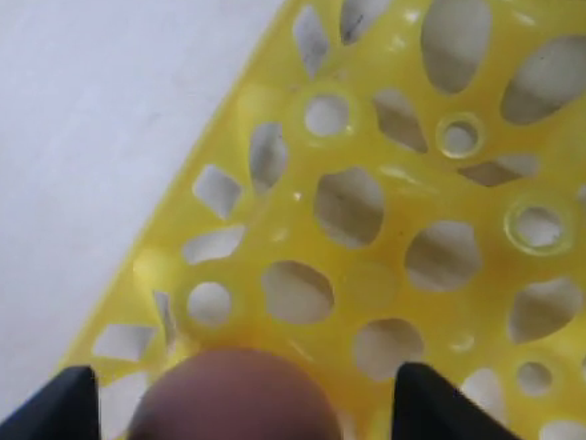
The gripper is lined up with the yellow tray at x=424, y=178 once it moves four centimetres to the right and four centimetres up.
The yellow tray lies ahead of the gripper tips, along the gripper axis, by four centimetres.
